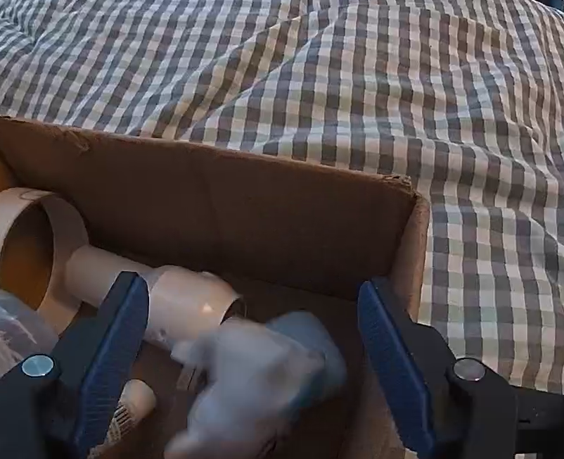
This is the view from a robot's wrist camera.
[request] From the camera's point of view, how much farther is the tape roll at (22, 253) than the box at (226, 205)?
[reply] 1.1 in
[request] In terms of distance to the camera, which is greater: the surface at (305, 188) or the grey checked cover at (500, 119)?
[reply] the grey checked cover at (500, 119)
[request] camera distance: the surface at (468, 337) less than the surface at (529, 138)? Reply YES or NO.
[reply] YES
[request] Estimate how far the box at (226, 205) lies from the grey checked cover at (500, 119) in the physical scene.
[reply] 8.9 in
[request] Estimate the real-world distance between the surface at (337, 93) and the surface at (292, 367).
[reply] 8.0 in
[request] Looking at this photo, what's the depth of the white bottle at (136, 401)?
[reply] 7.7 in
[request] What's the distance from my viewpoint to the surface at (42, 18)?
[reply] 15.6 in
[request] I need to know which is nearer the camera, the surface at (337, 93) or the surface at (131, 139).
[reply] the surface at (131, 139)
